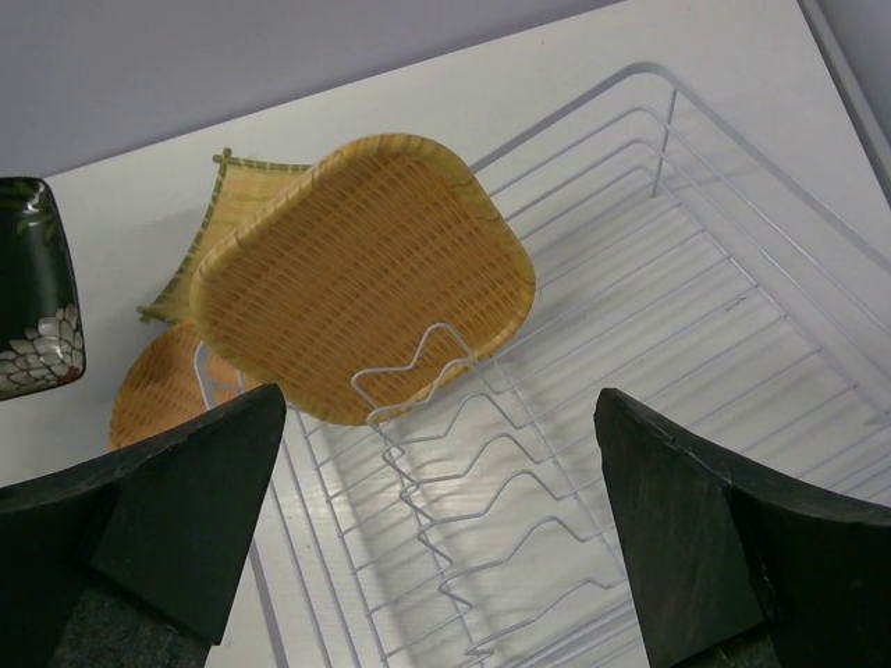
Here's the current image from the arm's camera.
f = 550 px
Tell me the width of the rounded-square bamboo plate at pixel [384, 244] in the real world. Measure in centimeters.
I'd say 19.4 cm.

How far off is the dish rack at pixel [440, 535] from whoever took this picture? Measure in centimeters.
About 41.1 cm.

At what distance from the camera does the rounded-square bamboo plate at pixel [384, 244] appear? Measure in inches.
The depth is 13.3 in.

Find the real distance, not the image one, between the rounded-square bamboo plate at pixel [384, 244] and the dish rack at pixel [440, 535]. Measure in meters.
About 0.222 m, straight-line.

